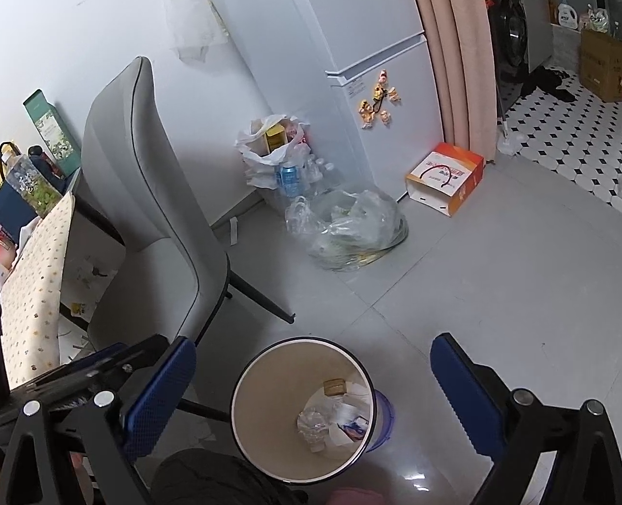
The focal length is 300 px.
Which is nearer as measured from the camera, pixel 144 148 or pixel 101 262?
pixel 144 148

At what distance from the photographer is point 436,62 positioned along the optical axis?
0.840 m

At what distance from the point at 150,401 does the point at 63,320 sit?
160.9 cm

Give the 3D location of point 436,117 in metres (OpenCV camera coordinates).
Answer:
(0.498, -0.535, 1.014)

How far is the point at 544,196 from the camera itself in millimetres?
885

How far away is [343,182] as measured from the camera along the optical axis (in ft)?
3.600

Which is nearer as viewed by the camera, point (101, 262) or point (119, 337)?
point (119, 337)

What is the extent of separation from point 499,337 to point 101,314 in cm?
115.3

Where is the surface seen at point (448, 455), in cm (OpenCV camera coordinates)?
(35.0, 52.1, 56.9)

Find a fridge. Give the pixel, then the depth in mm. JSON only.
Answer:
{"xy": [385, 90], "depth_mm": 800}

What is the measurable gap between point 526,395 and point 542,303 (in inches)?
35.61

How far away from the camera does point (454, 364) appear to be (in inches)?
3.46

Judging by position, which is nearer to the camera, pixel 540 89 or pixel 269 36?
pixel 269 36

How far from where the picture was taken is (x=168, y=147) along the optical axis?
1.641 feet

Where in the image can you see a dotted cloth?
(37, 268)

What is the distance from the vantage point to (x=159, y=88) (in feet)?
2.946

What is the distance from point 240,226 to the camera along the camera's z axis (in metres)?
1.405

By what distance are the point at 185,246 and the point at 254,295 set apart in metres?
0.322

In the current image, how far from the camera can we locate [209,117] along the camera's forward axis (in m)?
1.080
